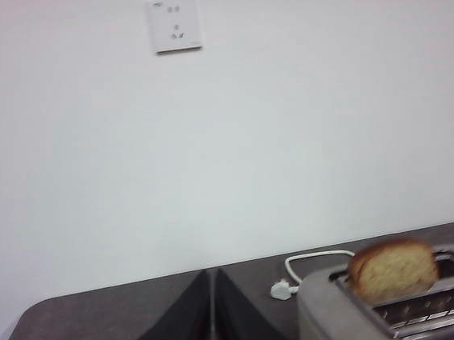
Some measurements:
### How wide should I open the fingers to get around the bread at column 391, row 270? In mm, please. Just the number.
61

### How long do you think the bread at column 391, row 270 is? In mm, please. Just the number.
100

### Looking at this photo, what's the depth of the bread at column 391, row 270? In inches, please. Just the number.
16.1

